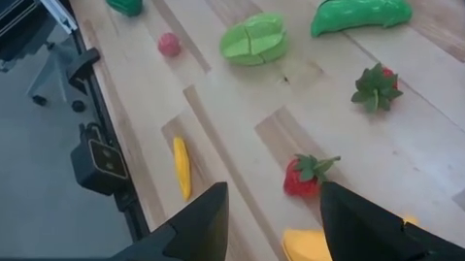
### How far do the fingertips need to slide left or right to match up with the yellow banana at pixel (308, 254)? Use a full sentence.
I need to move sideways to line up with the yellow banana at pixel (308, 254), and the move is 3.3 cm right.

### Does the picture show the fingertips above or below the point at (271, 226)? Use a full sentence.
The fingertips appear above the point at (271, 226) in the picture.

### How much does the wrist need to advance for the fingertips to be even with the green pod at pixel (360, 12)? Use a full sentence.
Only counting the approach direction, the green pod at pixel (360, 12) is forward of the fingertip plane by 22.9 cm.

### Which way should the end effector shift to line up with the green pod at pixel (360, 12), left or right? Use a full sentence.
Horizontally, the green pod at pixel (360, 12) is offset from the gripper to the right.

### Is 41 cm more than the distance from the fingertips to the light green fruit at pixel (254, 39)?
Yes.

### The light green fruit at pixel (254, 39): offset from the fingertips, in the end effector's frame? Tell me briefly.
You'd move 0.3 cm left, 3.8 cm up and 23.7 cm forward.

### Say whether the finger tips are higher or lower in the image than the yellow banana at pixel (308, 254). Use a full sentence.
In the image, the finger tips appear higher than the yellow banana at pixel (308, 254).

